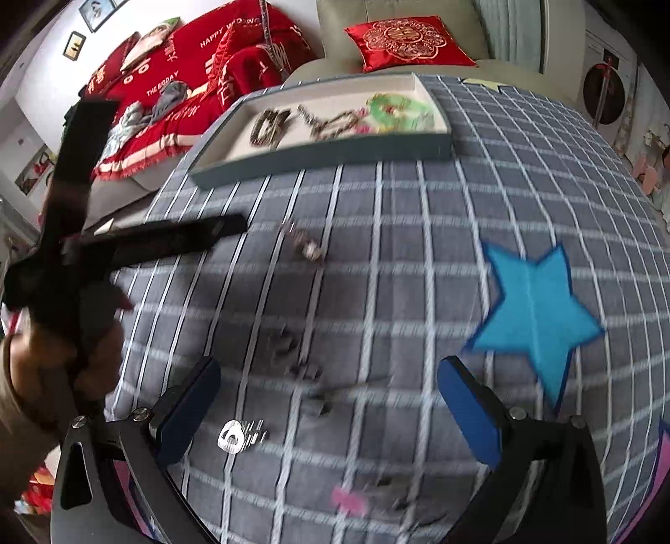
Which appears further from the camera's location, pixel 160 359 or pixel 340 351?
pixel 160 359

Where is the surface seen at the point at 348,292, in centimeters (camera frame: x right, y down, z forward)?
(1.4, 0.5, 17.3)

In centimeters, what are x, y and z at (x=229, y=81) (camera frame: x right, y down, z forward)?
(-35.8, -74.0, 66.3)

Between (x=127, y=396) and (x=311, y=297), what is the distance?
0.206 meters

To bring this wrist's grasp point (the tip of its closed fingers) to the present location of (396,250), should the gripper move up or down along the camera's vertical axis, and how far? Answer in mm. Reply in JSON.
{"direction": "up", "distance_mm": 62}

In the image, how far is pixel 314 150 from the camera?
0.221 metres

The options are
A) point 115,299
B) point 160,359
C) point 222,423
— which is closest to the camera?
point 115,299

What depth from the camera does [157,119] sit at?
37.12 inches

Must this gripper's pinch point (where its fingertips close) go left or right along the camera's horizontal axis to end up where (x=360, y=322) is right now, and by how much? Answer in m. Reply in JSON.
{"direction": "right", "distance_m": 0.019}

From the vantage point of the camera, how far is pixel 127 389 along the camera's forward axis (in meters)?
0.178

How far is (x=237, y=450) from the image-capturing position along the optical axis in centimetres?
13.7

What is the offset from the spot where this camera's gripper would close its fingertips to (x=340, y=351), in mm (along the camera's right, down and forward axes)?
(6, 4, 27)

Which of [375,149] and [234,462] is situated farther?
[375,149]

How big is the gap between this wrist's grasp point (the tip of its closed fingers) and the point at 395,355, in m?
0.043

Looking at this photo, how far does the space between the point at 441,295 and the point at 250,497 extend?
0.607ft

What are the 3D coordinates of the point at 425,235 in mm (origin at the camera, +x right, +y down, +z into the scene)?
(72, -37, 179)

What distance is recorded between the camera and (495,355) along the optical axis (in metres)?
0.130

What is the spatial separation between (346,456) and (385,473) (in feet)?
0.083

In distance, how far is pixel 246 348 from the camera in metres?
0.171

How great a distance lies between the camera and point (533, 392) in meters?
0.112

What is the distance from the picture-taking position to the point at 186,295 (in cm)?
20.8

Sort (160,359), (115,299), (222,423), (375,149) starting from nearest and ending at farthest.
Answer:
1. (115,299)
2. (222,423)
3. (160,359)
4. (375,149)

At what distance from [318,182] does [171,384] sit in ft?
0.732

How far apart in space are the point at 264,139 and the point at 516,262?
302mm

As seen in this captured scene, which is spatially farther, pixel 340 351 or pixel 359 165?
pixel 359 165

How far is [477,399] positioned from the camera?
7.3 cm

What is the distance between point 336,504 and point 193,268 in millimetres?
226
